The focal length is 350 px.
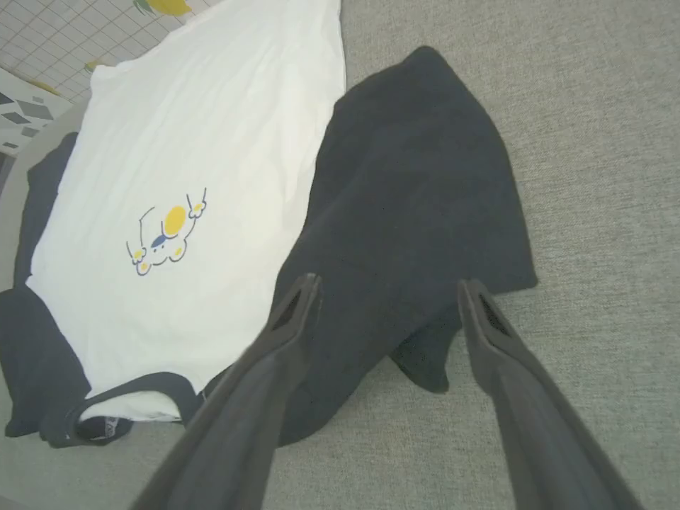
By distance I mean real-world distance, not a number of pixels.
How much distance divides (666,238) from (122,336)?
0.327m

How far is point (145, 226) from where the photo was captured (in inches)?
11.49

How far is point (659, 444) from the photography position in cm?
11.2

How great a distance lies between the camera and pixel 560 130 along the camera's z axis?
15.6 centimetres

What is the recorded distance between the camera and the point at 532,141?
161 mm

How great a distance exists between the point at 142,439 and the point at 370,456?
0.167 meters

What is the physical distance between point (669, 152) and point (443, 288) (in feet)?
0.376

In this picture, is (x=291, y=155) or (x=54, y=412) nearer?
(x=291, y=155)

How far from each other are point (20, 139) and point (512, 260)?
1.853m

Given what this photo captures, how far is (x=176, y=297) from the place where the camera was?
0.247 m

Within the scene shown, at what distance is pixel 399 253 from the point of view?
16.6 cm

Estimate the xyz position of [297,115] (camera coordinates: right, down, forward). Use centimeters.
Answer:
(-2.7, -9.3, 23.5)

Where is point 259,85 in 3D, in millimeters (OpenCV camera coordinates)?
(-61, -129, 271)

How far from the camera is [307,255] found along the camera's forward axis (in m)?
0.183

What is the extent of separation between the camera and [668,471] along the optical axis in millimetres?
109

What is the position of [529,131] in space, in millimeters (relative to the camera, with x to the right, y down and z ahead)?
(93, -61, 163)

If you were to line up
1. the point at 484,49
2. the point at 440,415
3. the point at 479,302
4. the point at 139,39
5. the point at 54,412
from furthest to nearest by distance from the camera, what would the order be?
the point at 139,39
the point at 54,412
the point at 484,49
the point at 440,415
the point at 479,302

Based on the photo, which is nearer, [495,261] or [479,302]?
[479,302]

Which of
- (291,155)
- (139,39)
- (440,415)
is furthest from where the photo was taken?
(139,39)

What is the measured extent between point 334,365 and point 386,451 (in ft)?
0.147

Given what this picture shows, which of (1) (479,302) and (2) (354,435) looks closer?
(1) (479,302)

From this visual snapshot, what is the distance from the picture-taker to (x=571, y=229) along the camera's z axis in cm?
14.6

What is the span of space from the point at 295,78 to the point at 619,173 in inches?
8.23
